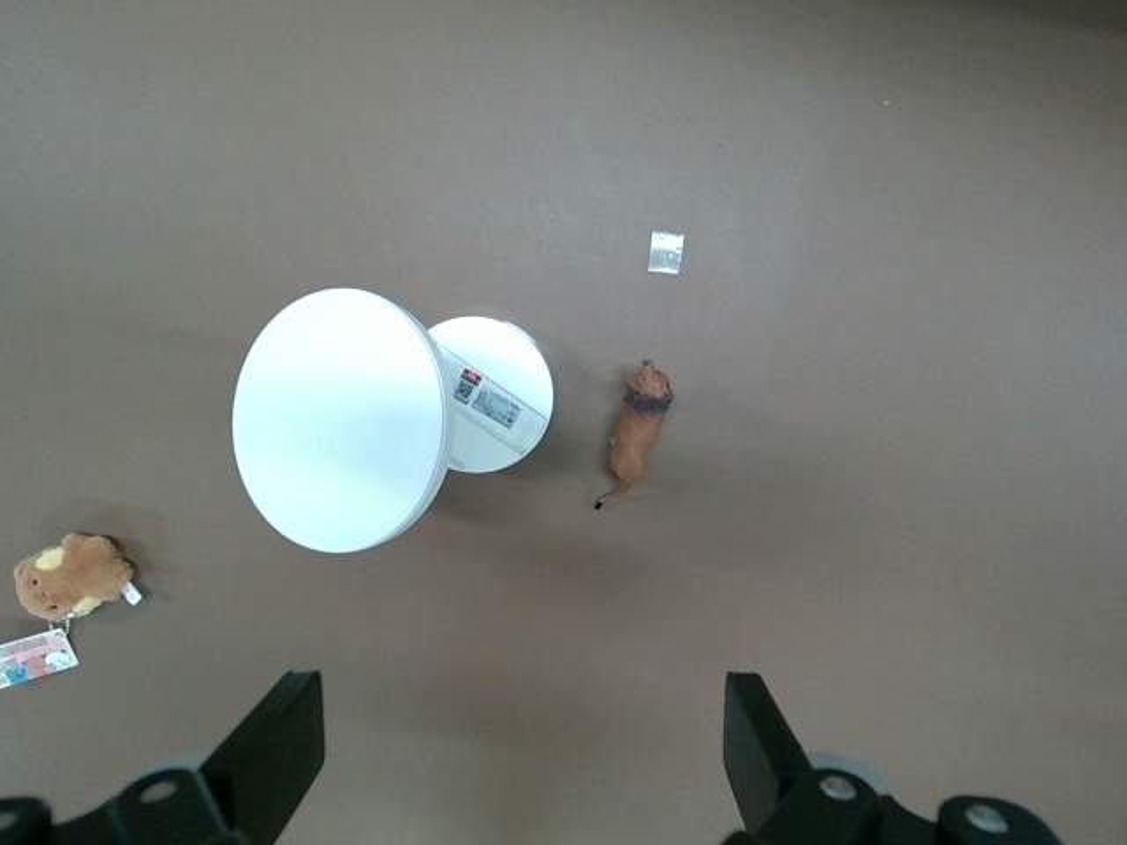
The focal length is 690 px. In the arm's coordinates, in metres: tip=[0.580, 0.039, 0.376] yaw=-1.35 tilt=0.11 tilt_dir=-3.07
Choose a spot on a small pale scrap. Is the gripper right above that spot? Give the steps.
Small pale scrap: pixel (666, 245)
Spot straight below the gripper: (563, 413)
Error right in the picture ≈ 0.081 m
Error up in the picture ≈ 0.127 m
Picture right, in the arm's axes = (cos(yaw), sin(yaw)) = (cos(-1.35), sin(-1.35)) = (0.219, -0.976)
Picture up, in the arm's axes = (-sin(yaw), cos(yaw)) = (0.976, 0.219)
Move = error right · picture right + error up · picture up = 0.081 · (0.219, -0.976) + 0.127 · (0.976, 0.219) = (0.142, -0.051) m
Target = tip + move = (0.580, 0.039) + (0.142, -0.051) = (0.722, -0.012) m
Distance to move = √(0.142² + (-0.051)²) = 0.151 m
Lined up (within 0.02 m)? 0.151 ≥ 0.02, so no
